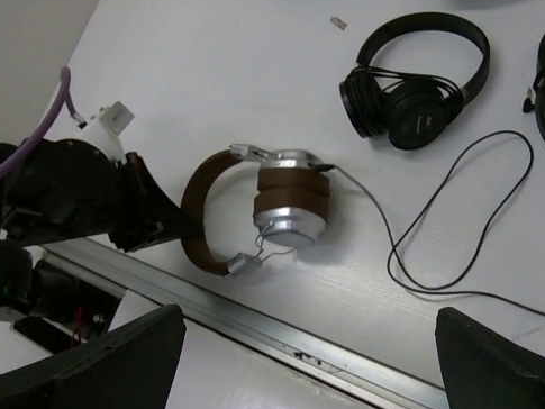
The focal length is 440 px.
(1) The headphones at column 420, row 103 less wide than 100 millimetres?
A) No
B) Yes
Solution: A
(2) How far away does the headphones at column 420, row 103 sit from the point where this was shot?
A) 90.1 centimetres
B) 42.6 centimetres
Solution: B
